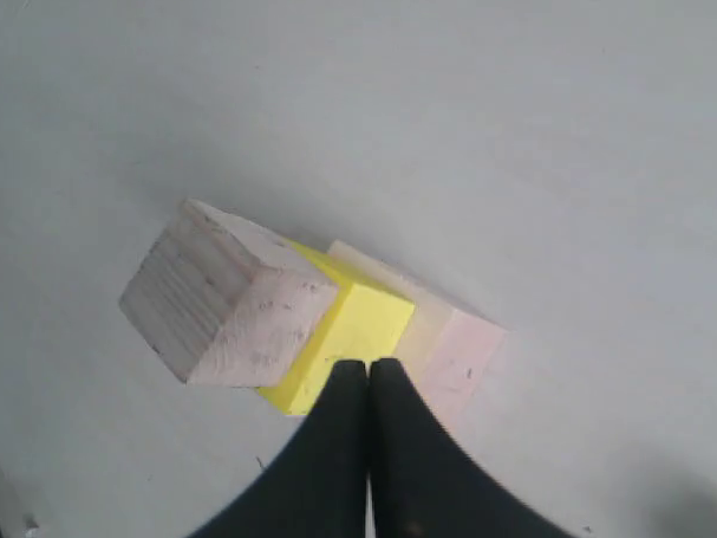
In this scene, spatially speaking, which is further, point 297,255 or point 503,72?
point 503,72

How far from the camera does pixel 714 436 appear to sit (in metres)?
0.28

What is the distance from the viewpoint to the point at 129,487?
46.3 centimetres

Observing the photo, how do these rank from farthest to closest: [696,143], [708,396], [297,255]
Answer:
1. [696,143]
2. [708,396]
3. [297,255]

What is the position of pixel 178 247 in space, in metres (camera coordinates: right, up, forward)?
(-0.065, 0.008, 0.211)

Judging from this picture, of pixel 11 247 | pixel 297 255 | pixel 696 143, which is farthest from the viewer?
pixel 11 247

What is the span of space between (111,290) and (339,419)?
48.5cm

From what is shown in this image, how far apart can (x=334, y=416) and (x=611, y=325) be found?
0.843 ft

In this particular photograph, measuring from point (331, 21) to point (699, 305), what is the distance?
1.105 feet

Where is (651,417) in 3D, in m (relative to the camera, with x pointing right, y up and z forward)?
(0.144, -0.073, 0.291)

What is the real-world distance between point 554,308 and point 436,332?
0.09m

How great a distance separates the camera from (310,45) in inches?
18.49

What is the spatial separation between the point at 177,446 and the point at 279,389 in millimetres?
247

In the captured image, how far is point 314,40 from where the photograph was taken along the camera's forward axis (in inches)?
18.45

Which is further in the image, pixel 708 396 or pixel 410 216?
pixel 410 216

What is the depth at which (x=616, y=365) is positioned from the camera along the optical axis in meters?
0.30

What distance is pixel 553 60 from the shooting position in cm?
36.2

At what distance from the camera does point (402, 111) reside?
1.345 ft

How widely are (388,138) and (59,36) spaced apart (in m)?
0.48

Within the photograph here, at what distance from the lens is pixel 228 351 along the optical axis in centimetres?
20.1

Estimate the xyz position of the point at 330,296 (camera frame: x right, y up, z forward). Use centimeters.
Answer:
(-1.1, -1.1, 22.9)

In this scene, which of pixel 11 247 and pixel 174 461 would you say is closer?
pixel 174 461

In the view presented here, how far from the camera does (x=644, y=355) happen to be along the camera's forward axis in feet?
0.98
